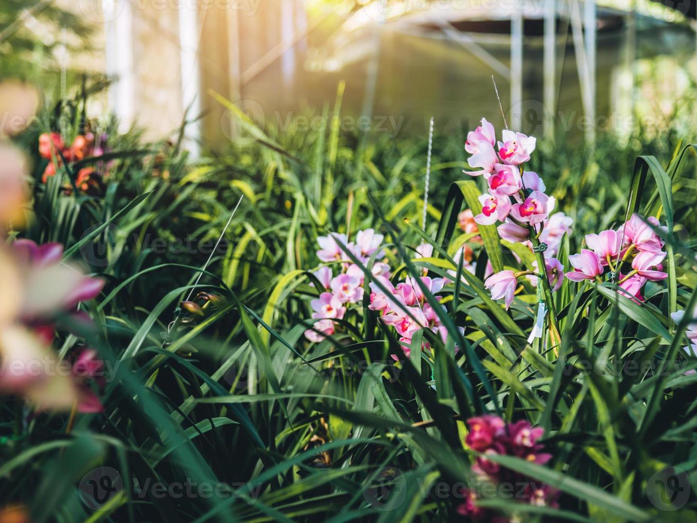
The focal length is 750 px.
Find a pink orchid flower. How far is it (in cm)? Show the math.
Pixel: (482, 149)
Endpoints: (480, 173), (483, 118)
Apparent size = sqrt((483 - 480)^2 + (173 - 118)^2) = 55 px
Physical size: about 8.3 cm
Distance from the camera = focal length * physical size / apparent size = 750 * 8.3 / 55 = 113.2 cm
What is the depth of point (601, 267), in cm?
116.3
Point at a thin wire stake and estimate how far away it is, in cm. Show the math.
Pixel: (204, 265)
Endpoints: (165, 342), (244, 195)
Apparent size = sqrt((244 - 165)^2 + (342 - 195)^2) = 167 px
Physical size: about 26.9 cm
Distance from the camera = focal length * physical size / apparent size = 750 * 26.9 / 167 = 120.8 cm
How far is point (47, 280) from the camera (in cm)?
64.9
